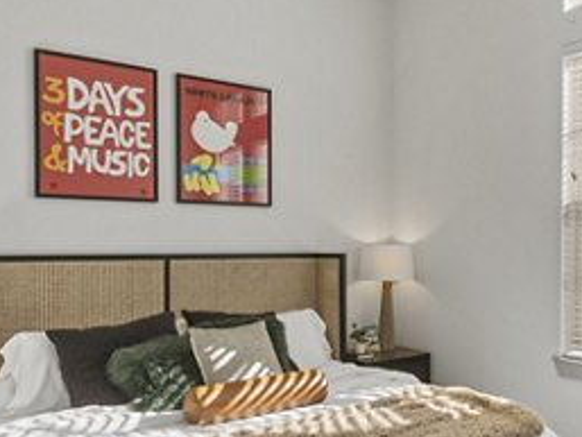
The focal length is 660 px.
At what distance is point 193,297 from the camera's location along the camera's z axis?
12.2 ft

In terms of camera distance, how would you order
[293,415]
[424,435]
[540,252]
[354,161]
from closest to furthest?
[424,435]
[293,415]
[540,252]
[354,161]

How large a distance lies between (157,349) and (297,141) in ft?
5.62

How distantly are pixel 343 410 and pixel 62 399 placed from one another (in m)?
1.25

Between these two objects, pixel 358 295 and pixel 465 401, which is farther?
pixel 358 295

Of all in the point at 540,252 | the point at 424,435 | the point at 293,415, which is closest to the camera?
the point at 424,435

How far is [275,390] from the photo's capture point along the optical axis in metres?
2.77

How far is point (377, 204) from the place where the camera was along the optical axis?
449cm

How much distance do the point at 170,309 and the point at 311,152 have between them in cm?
133

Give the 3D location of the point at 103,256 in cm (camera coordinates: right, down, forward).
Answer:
(-92, 20, 353)

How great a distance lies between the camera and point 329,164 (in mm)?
4332

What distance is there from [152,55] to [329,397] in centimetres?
209

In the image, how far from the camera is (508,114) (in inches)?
146

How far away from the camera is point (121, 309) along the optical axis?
354 centimetres

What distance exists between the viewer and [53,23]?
11.7 ft

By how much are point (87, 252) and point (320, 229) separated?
4.61 ft

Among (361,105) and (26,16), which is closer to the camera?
(26,16)

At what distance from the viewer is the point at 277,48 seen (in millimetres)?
4184

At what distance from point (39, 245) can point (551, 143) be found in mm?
2676

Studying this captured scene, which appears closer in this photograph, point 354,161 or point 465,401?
point 465,401

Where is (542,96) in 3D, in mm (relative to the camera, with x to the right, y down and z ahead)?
(1392, -678, 3501)

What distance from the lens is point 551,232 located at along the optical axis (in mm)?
3393

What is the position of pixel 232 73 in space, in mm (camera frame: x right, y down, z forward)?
(-316, -840, 4025)
